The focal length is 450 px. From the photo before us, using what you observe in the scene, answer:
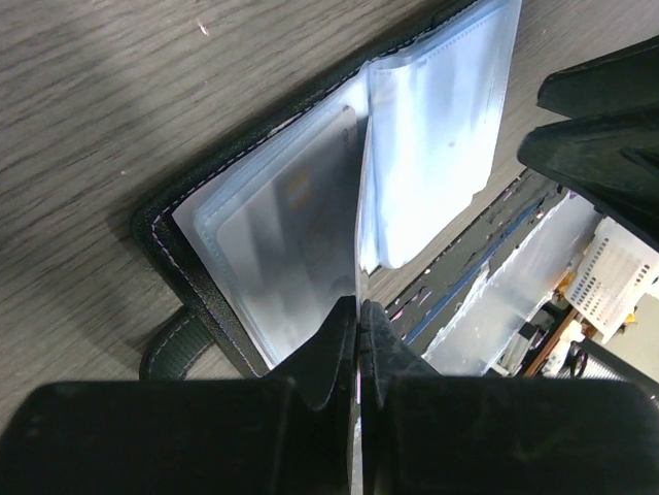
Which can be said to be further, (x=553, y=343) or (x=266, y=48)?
(x=553, y=343)

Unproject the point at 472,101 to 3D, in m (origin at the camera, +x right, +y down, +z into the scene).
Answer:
(0.054, -0.055, 0.164)

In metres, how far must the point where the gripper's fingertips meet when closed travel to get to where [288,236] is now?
0.033

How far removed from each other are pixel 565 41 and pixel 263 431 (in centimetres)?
26.4

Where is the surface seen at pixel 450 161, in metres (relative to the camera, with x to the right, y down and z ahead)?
(0.049, -0.035, 0.176)

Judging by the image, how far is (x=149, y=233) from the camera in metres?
0.102

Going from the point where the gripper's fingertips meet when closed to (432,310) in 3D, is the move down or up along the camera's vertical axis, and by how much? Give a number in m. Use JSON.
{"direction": "down", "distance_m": 0.026}

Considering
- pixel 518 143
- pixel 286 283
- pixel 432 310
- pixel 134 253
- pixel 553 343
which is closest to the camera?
pixel 134 253

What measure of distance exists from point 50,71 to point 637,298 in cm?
83.1

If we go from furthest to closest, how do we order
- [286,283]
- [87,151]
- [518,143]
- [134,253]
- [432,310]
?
[432,310] → [518,143] → [286,283] → [134,253] → [87,151]

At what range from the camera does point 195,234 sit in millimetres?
108

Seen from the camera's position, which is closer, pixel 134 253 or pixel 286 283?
pixel 134 253

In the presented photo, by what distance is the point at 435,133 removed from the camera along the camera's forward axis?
0.513ft

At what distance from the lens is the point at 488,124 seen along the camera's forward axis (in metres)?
0.183

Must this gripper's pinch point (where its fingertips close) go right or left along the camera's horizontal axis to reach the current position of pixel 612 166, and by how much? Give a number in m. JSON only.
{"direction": "right", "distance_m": 0.088}

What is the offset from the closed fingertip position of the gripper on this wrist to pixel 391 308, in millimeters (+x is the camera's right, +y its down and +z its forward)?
(27, 16, 103)

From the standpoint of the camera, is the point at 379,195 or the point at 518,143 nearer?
the point at 379,195

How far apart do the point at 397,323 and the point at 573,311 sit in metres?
3.069

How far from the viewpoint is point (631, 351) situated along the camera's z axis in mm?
4497

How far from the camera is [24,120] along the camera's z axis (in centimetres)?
7.7

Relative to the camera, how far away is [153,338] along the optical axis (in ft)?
0.418

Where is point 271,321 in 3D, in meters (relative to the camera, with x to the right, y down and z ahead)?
(-0.019, 0.025, 0.153)

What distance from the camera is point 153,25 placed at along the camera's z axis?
0.273 ft

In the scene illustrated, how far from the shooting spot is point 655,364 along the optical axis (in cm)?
434.9

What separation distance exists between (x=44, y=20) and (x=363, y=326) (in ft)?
0.281

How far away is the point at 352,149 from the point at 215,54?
54 millimetres
